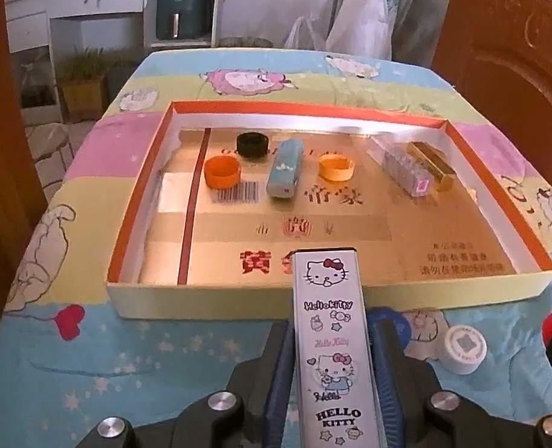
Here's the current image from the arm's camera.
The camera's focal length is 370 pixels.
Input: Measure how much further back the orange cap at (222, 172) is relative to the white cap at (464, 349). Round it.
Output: 4 inches
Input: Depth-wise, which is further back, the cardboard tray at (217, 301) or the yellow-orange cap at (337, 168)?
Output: the yellow-orange cap
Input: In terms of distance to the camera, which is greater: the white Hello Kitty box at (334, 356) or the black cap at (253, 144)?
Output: the black cap
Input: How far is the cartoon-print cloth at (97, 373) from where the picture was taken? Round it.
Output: 7 inches
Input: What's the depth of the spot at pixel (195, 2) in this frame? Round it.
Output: 58 inches
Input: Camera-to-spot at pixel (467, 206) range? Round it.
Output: 12 inches
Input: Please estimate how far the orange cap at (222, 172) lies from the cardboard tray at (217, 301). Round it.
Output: 5 inches
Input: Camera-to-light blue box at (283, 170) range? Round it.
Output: 12 inches
